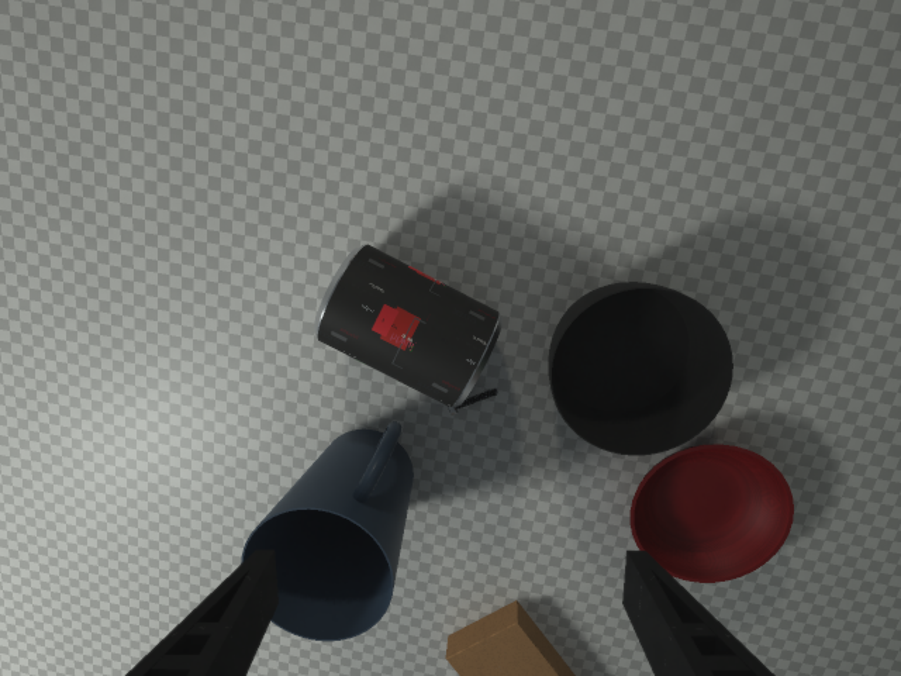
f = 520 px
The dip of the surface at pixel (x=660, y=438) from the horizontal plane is 87°.
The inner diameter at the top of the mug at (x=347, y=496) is 9 cm.
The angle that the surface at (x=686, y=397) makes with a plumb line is 9°.
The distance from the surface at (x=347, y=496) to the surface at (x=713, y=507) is 29 cm.
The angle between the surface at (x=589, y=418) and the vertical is 9°.
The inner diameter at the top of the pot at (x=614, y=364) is 11 cm.
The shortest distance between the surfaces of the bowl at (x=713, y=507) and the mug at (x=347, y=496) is 17 cm.
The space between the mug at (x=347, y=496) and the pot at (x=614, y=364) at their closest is 11 cm.
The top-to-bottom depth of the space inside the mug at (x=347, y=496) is 12 cm.
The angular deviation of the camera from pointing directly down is 16°.
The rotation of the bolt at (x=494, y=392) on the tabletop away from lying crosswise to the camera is 23°.
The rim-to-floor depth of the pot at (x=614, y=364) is 6 cm.
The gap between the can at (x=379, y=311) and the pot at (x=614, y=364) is 4 cm.
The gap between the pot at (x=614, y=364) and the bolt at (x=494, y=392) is 4 cm.
